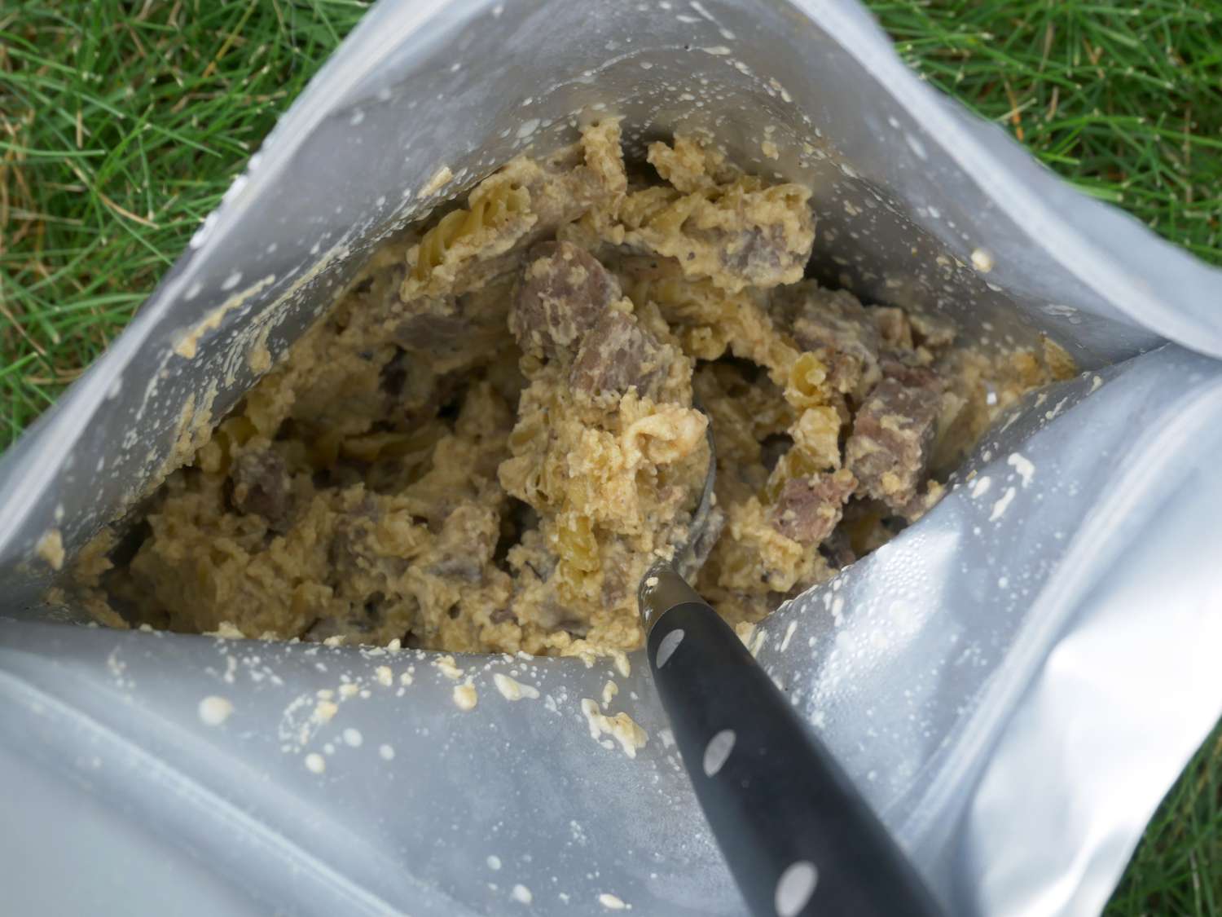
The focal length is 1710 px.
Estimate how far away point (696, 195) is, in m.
0.239
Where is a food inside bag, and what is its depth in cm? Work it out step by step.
Pixel: (560, 421)
Opposite edges: (76, 567), (1058, 347)
Span in the image = sqrt((1058 - 76)^2 + (567 - 347)^2) = 1006 px
Real span ≈ 14.2 cm
Distance = focal length * real span / span in the image = 1710 * 14.2 / 1006 = 24.1 cm
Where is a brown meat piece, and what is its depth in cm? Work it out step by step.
Pixel: (894, 442)
Opposite edges: (879, 499), (906, 385)
Span in the image = sqrt((906 - 879)^2 + (499 - 385)^2) = 117 px
Real span ≈ 1.6 cm
Distance = focal length * real span / span in the image = 1710 * 1.6 / 117 = 23.4 cm
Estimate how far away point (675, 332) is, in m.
0.251
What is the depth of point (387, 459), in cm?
26.0
